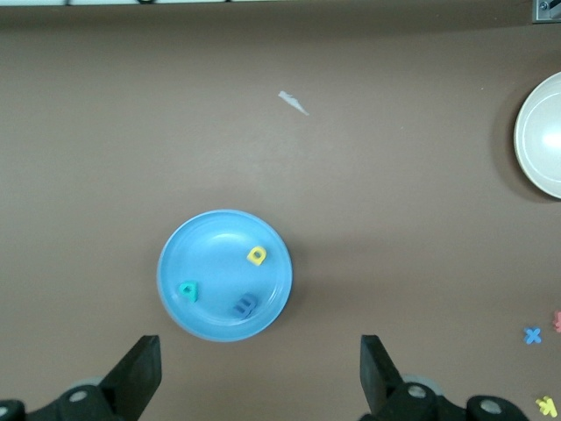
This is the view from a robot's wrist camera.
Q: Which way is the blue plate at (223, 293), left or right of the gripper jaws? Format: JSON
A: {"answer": "left"}
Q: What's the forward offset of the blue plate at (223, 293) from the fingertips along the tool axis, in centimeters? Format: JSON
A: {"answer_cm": 35.3}
